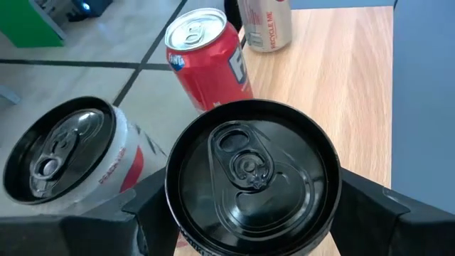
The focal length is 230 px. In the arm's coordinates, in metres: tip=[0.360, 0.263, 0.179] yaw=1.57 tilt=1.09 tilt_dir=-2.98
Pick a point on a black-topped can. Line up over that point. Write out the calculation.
Black-topped can: pixel (253, 177)
Going straight down, the gripper lands at: (250, 170)
Offset right in the picture ≈ 0.005 m
Offset up in the picture ≈ -0.017 m
Picture right, in the arm's axes = (cos(yaw), sin(yaw)) = (cos(1.57), sin(1.57)) = (0.001, 1.000)
Picture up, in the arm's axes = (-sin(yaw), cos(yaw)) = (-1.000, 0.001)
Move = offset right · picture right + offset up · picture up = 0.005 · (0.001, 1.000) + (-0.017) · (-1.000, 0.001) = (0.017, 0.005) m
New position = tip + move = (0.360, 0.263) + (0.017, 0.005) = (0.377, 0.268) m
Distance to move = √(0.017² + 0.005²) = 0.018 m
Lined up to begin with (within 0.02 m)? 0.018 < 0.02, so yes
